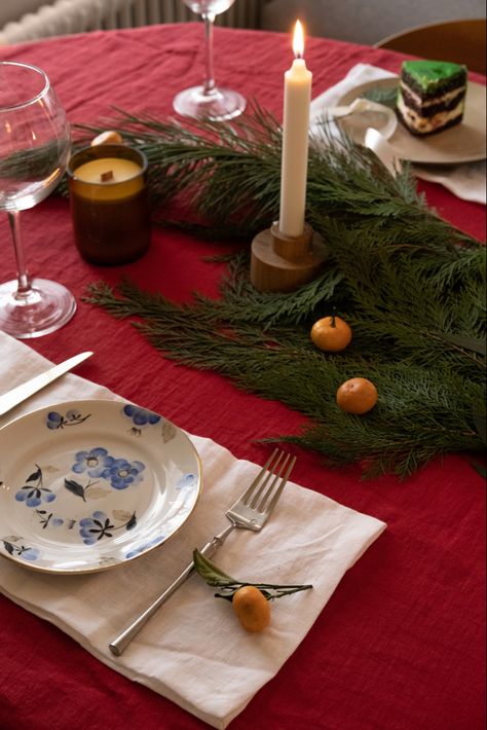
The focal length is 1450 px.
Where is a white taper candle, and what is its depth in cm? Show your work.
Position in the image: (296, 140)
Opposite edges: (292, 234), (298, 21)
Span in the image = sqrt((298 - 292)^2 + (234 - 21)^2) = 213 px
Actual span ≈ 17.7 cm
Depth = focal length * actual span / span in the image = 1450 * 17.7 / 213 = 120.5 cm
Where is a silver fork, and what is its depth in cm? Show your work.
Position in the image: (239, 518)
Opposite edges: (112, 652), (295, 457)
Span in the image = sqrt((295 - 112)^2 + (652 - 457)^2) = 267 px
Actual span ≈ 19.9 cm
Depth = focal length * actual span / span in the image = 1450 * 19.9 / 267 = 108.1 cm
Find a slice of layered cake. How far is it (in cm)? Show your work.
Position in the image: (431, 96)
Opposite edges: (413, 134), (446, 62)
Span in the image = sqrt((446 - 413)^2 + (134 - 62)^2) = 79 px
Actual span ≈ 8.1 cm
Depth = focal length * actual span / span in the image = 1450 * 8.1 / 79 = 148.7 cm
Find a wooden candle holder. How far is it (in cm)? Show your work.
Position in the image: (286, 259)
Opposite edges: (251, 270), (325, 246)
Span in the image = sqrt((325 - 251)^2 + (270 - 246)^2) = 78 px
Actual span ≈ 6.8 cm
Depth = focal length * actual span / span in the image = 1450 * 6.8 / 78 = 126.4 cm
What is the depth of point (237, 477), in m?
1.100
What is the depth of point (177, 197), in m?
1.403
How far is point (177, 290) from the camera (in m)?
1.293
